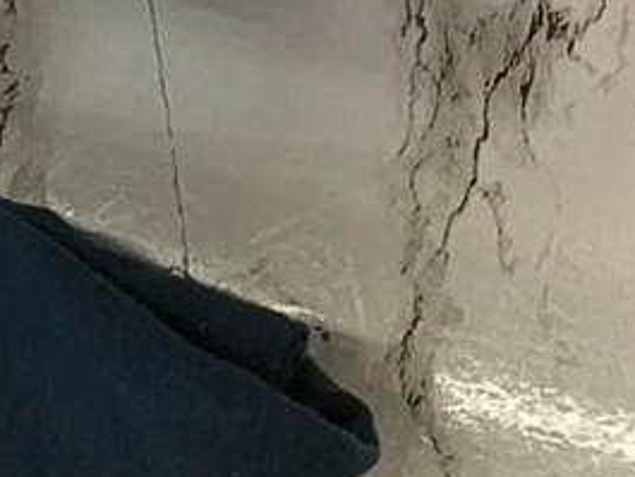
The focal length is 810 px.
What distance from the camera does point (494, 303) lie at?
0.135 m

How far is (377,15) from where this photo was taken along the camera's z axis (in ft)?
0.473

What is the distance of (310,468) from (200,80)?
71 mm

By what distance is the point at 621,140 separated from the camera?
13.7 centimetres

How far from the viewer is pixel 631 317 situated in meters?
0.133

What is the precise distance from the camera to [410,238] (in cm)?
13.8

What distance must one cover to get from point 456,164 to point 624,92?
0.034m

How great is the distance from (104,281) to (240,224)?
0.026 m

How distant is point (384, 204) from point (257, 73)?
0.033m

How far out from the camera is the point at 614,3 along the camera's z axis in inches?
5.54

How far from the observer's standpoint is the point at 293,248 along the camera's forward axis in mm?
139

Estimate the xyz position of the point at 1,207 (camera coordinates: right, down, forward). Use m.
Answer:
(-0.058, -0.005, 0.142)

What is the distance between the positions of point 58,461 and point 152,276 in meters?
0.036

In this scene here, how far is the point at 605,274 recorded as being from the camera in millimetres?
134

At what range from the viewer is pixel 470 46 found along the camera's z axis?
0.466 ft

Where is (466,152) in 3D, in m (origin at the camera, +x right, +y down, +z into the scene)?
(0.026, -0.015, 0.139)

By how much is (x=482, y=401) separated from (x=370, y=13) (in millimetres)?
72

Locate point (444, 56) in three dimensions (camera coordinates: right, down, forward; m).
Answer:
(0.023, -0.032, 0.142)
